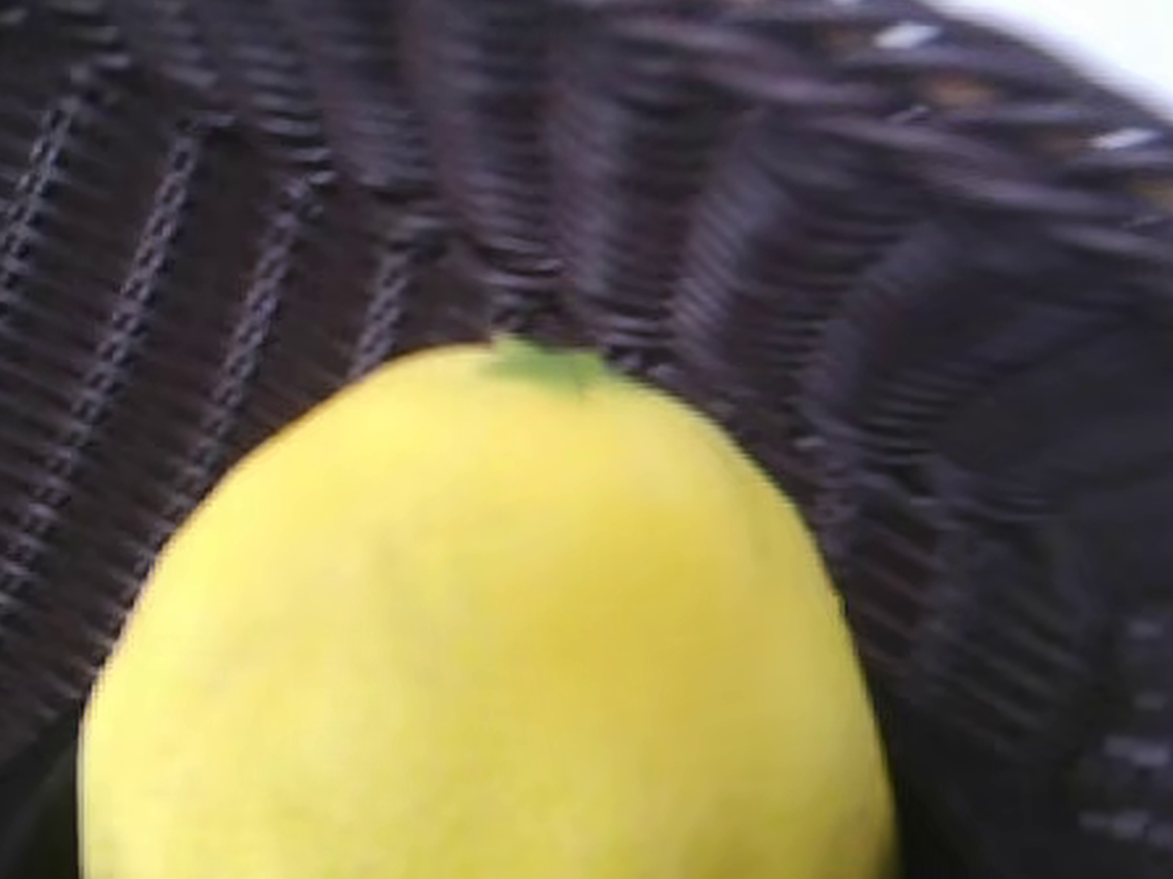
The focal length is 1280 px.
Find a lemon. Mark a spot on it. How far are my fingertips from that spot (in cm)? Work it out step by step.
Where the fingertips would meet: at (484, 794), depth ≈ 12.1 cm
Lemon: at (486, 806), depth ≈ 7.8 cm
Ahead = object depth − fingertip depth = 7.8 − 12.1 = -4.3 cm
Right of the fingertips ≈ 0.1 cm
Down from the fingertips ≈ -0.8 cm
Distance = √(ahead² + right² + down²) = √((-4.3)² + 0.1² + (-0.8)²) = 4.4 cm
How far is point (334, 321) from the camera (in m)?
0.228
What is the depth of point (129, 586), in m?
0.240
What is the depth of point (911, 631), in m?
0.208
